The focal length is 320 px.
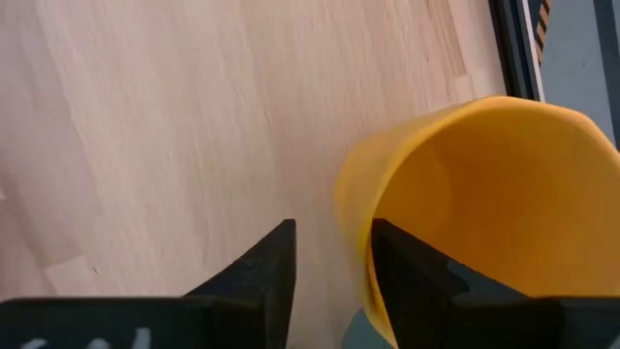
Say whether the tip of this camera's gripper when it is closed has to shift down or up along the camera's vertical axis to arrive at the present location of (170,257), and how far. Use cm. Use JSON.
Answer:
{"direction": "down", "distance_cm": 2.9}

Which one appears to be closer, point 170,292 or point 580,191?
point 580,191

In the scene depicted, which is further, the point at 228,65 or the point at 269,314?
the point at 228,65

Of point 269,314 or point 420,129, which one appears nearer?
point 269,314

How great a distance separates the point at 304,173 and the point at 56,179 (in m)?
0.138

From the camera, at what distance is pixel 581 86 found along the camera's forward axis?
1.147 metres

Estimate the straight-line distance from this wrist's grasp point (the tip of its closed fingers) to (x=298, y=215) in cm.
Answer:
8.0

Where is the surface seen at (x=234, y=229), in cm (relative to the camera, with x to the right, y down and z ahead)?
(-4.3, 3.1, 18.6)

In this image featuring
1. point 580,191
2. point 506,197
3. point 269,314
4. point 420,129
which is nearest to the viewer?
point 269,314

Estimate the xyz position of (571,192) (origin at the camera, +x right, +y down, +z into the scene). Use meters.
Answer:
(0.093, 0.005, 0.109)

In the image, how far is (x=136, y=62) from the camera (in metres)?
0.170

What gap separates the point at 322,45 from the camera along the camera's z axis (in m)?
0.175

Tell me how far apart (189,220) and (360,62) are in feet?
0.440

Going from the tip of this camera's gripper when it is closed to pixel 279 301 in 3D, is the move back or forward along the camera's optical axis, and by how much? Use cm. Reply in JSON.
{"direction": "back", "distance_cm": 3.6}

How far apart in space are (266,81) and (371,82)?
0.060 metres

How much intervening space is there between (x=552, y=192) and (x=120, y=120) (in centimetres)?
20.6

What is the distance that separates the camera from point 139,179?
0.178 meters

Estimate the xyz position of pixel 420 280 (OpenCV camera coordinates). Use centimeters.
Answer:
(2.6, 2.3, 7.0)

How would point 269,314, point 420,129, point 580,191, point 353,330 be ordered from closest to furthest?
1. point 269,314
2. point 420,129
3. point 580,191
4. point 353,330

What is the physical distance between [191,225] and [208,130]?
0.185ft

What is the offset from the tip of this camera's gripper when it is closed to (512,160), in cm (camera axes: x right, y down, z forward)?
(7.0, -2.5, 1.4)

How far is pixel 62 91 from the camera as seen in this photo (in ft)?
0.554

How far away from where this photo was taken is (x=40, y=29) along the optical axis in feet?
0.538

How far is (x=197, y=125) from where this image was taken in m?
0.176

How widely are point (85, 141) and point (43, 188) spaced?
35mm

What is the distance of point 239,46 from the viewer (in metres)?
0.172

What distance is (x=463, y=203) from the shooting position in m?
0.163
